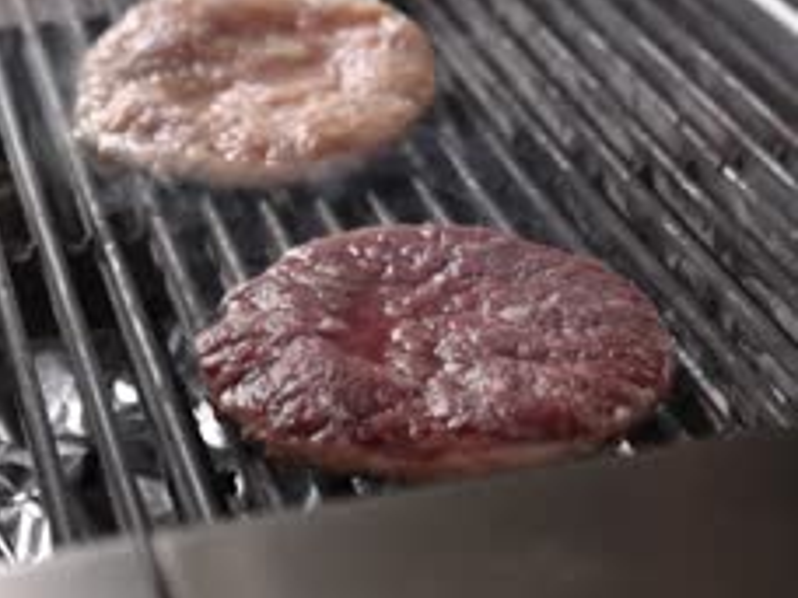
Q1. How long do you think the raw burger patty located at [435, 354] is in millimetres? Roughly is fine.
A1. 129mm

Q2. distance from camera to the raw burger patty located at [435, 354] in millimetres? Roughly is fine.
A2. 815mm

